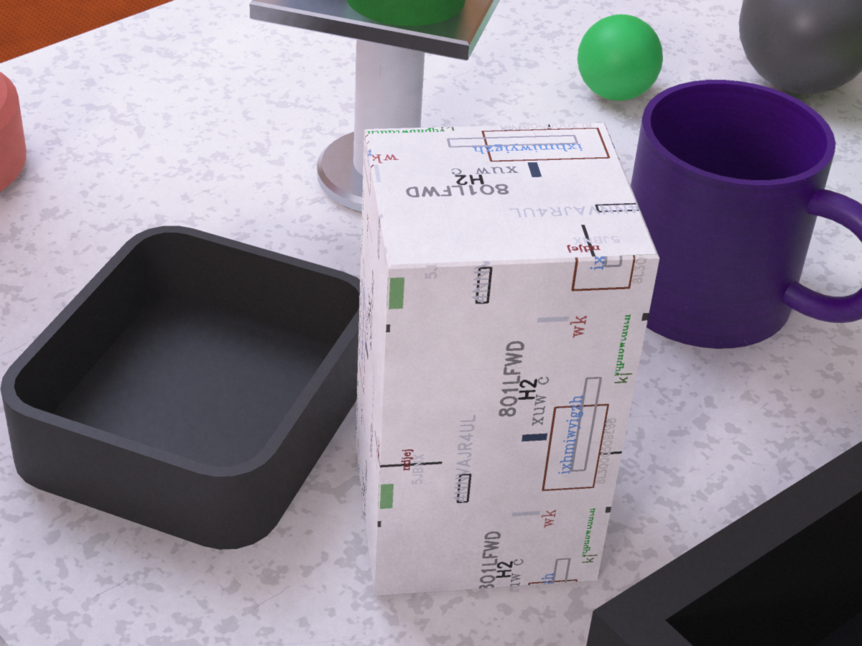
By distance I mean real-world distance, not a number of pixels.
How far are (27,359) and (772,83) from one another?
385mm

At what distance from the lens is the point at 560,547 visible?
1.510ft

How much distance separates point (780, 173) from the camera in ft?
1.898

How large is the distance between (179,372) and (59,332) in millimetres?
49

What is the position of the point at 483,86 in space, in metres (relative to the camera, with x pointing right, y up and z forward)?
(0.025, 0.113, 0.702)

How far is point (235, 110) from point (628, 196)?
0.309 m

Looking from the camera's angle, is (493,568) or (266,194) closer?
(493,568)

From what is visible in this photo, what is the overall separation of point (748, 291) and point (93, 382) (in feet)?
0.793

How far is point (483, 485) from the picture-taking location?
1.434 ft

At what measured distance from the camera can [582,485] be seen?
44.3 centimetres

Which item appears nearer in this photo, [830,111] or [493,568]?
[493,568]

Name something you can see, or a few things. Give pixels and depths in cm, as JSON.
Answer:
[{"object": "box", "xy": [495, 351], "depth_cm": 40.3}, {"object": "ball", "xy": [620, 57], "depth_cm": 67.1}]

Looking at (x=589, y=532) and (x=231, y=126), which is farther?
(x=231, y=126)

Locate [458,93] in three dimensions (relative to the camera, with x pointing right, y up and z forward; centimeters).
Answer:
(1.3, 10.8, 69.6)

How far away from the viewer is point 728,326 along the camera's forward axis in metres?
0.558

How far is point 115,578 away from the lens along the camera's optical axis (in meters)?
0.464

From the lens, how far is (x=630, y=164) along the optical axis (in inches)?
25.91

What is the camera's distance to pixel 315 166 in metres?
0.644
